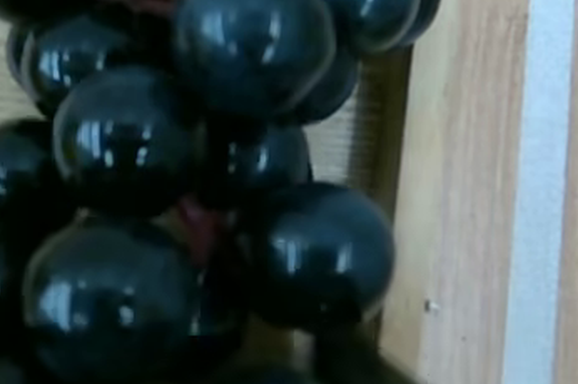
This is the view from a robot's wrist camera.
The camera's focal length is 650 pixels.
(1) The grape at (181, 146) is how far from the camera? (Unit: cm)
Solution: In camera coordinates, the grape at (181, 146) has a depth of 8.5cm.
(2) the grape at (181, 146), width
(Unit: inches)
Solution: To fit around the grape at (181, 146), the fingers should spread 0.8in.
